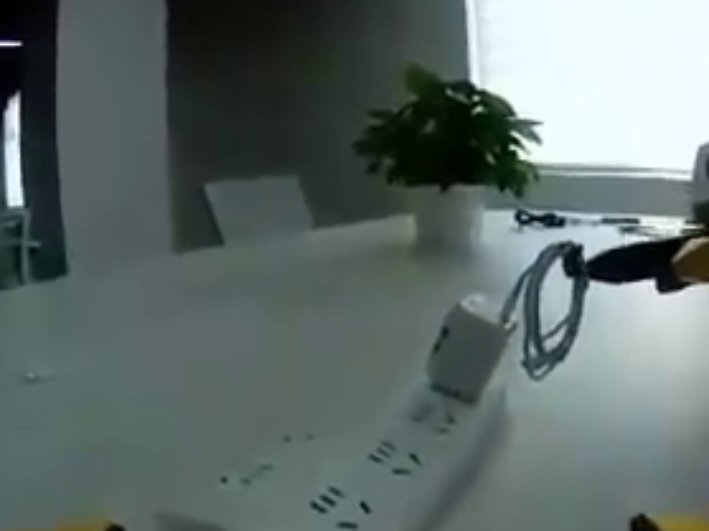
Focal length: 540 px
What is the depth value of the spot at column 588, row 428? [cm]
approx. 29.9 centimeters
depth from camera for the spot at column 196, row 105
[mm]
approx. 3613 millimeters
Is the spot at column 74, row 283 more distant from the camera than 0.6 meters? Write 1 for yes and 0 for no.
1
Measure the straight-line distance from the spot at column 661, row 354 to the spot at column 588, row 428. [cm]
approx. 16.5 centimeters
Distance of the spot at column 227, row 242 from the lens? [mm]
approx. 1490 millimeters
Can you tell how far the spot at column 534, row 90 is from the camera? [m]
approx. 2.407 meters
